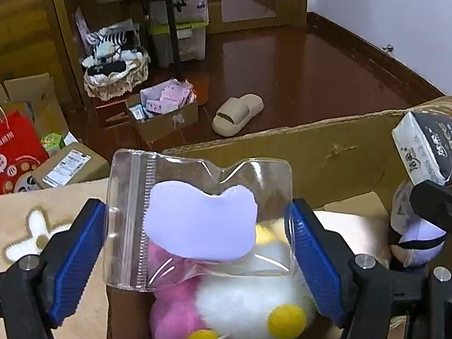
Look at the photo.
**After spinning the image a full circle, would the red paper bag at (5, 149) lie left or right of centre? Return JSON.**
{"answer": "left"}

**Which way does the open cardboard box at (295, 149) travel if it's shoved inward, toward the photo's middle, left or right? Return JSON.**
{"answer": "left"}

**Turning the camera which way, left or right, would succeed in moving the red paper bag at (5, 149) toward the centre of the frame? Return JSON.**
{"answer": "left"}

